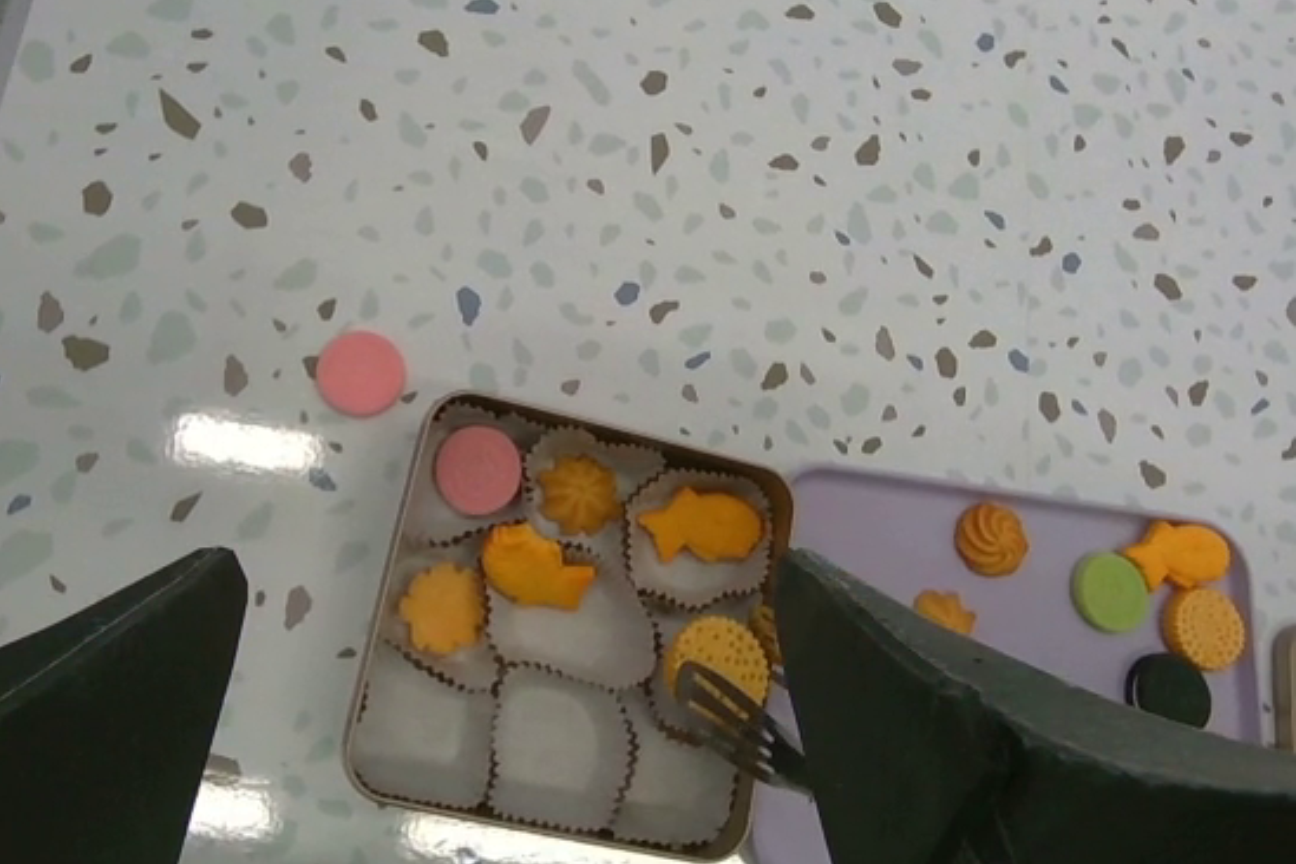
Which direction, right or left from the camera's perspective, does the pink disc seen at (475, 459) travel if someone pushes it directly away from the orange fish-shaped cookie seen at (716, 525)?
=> left
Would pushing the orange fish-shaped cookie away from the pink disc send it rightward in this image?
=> yes
